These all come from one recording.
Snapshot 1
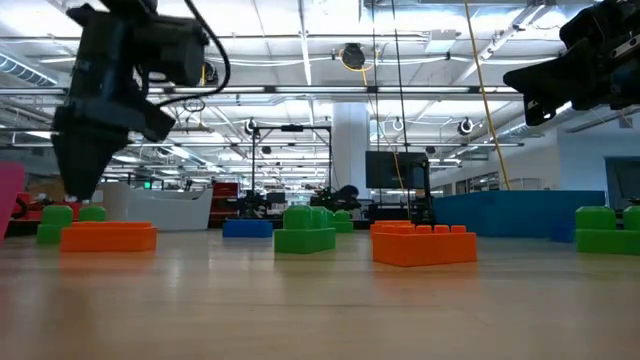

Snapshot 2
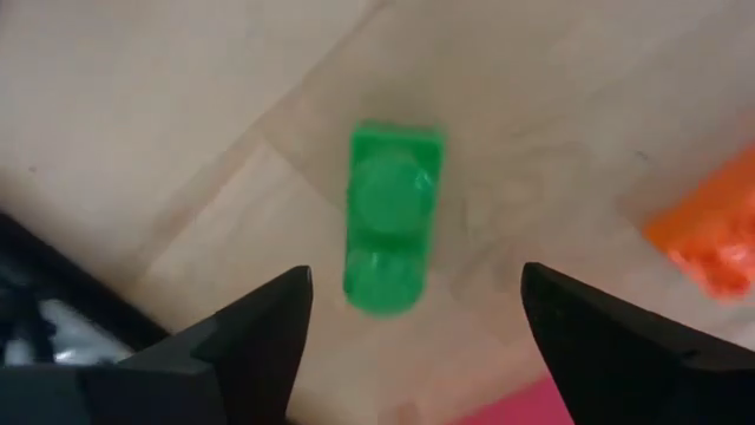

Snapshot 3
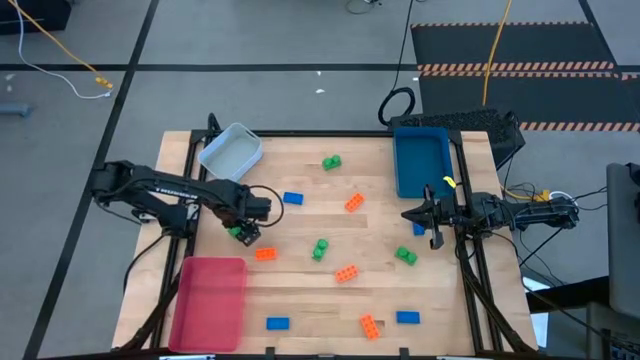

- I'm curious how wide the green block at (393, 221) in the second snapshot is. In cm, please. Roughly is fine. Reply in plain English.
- Probably around 3cm.
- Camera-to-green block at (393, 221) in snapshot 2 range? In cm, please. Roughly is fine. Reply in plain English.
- It's roughly 11cm from the lens.
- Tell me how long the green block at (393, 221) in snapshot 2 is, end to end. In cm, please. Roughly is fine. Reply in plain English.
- Around 6cm, longest side.
